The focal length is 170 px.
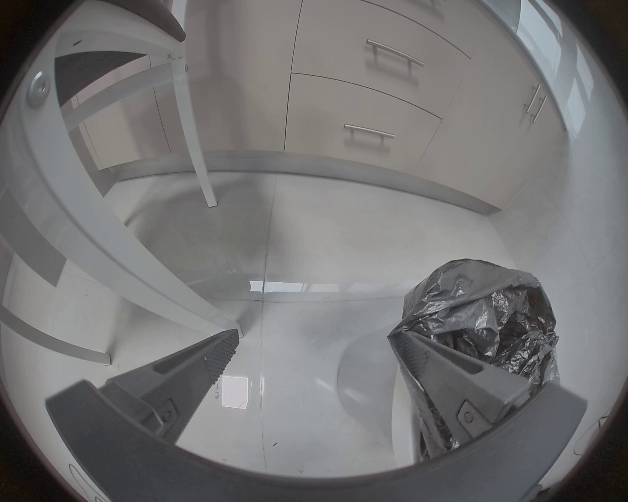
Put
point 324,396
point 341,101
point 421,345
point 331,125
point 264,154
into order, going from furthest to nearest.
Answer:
point 264,154 → point 331,125 → point 341,101 → point 324,396 → point 421,345

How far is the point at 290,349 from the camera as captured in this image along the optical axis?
0.936ft

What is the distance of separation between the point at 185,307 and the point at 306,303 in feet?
0.82

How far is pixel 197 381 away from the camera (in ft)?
0.17

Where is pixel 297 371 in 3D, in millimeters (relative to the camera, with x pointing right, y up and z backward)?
(-29, -217, -265)

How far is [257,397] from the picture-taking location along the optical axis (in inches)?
8.92

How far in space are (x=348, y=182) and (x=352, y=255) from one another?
337mm

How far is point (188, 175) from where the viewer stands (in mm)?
514

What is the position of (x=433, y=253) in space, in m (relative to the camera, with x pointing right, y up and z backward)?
(0.398, -0.009, -0.487)

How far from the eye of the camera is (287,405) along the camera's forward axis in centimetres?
22.7

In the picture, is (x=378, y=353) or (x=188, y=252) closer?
(x=378, y=353)

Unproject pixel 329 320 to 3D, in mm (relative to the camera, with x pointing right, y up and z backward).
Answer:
(33, -141, -328)

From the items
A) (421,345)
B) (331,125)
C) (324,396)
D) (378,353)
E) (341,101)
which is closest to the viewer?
(421,345)

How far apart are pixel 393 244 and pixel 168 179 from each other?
2.722 feet

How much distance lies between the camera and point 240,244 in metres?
0.39

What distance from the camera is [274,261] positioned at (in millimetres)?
383

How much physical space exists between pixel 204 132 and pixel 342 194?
19.02 inches

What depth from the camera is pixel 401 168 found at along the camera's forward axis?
0.51 m

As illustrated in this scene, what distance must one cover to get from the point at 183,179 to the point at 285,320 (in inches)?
23.89

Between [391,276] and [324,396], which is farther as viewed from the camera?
[391,276]

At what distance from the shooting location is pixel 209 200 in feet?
1.39

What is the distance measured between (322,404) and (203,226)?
491 millimetres

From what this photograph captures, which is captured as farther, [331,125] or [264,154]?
[264,154]
